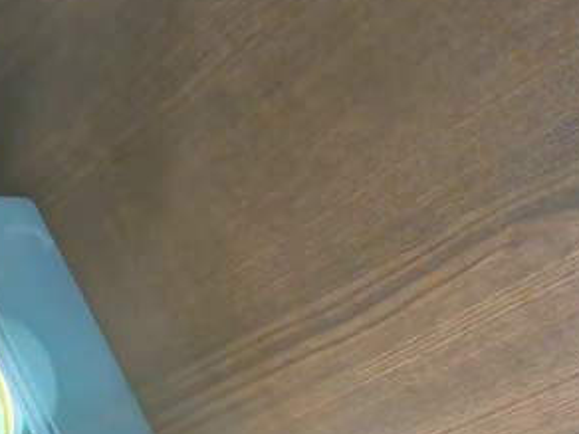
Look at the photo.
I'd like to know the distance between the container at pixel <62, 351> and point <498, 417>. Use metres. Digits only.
0.257
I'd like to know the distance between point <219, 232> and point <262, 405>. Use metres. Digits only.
0.110
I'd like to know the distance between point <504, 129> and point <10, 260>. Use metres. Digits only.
0.297
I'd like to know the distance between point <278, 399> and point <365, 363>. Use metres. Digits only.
0.061
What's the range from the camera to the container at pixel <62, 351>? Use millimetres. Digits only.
391
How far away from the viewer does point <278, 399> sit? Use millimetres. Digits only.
391
